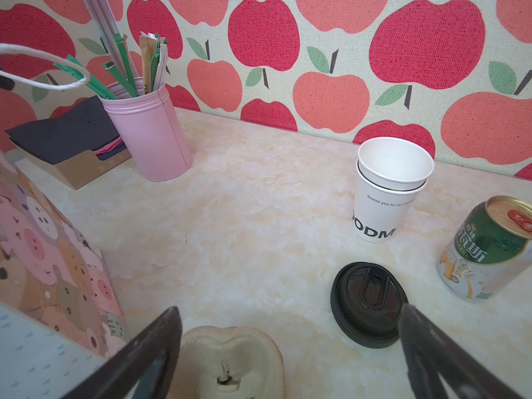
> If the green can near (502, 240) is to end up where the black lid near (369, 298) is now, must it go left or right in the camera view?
left
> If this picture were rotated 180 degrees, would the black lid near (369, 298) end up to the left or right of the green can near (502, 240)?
right
